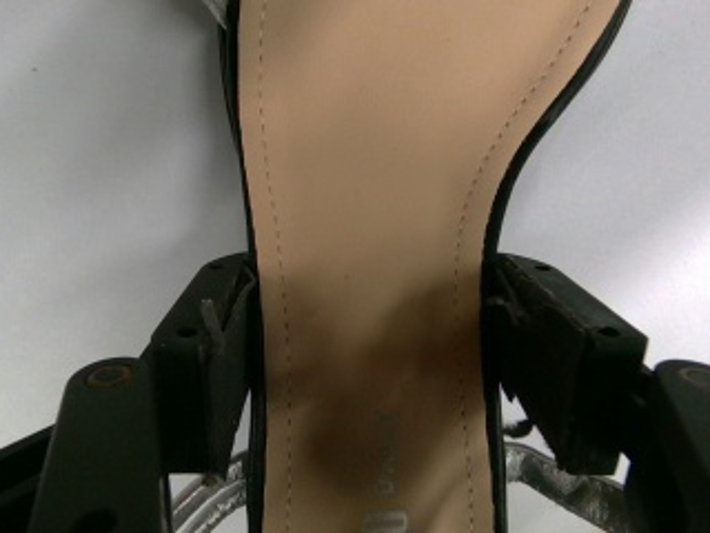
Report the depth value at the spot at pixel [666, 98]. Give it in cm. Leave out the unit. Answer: 12.2
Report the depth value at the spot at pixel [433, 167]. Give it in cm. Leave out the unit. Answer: 9.0
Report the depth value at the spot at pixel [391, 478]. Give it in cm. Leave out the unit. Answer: 9.5
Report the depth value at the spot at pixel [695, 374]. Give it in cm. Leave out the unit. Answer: 7.0
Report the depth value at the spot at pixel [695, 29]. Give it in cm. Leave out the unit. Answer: 11.8
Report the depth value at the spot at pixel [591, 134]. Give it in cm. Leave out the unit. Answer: 12.3
